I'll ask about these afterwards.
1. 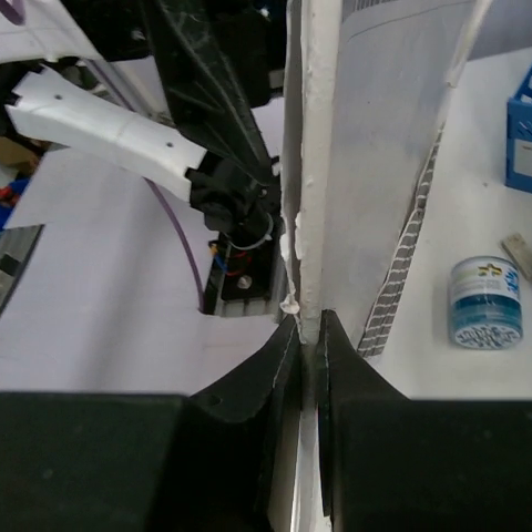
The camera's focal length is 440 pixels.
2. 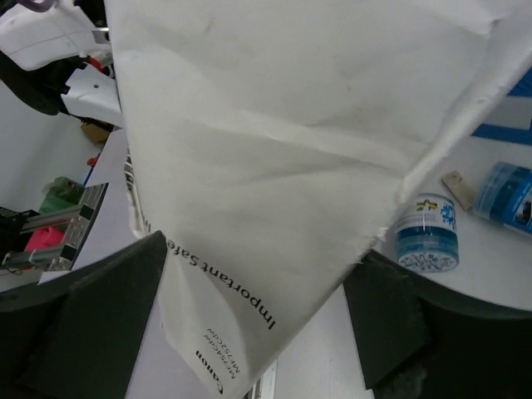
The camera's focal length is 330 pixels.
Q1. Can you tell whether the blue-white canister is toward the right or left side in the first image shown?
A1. Right.

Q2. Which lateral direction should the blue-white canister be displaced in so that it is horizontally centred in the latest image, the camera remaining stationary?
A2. Left.

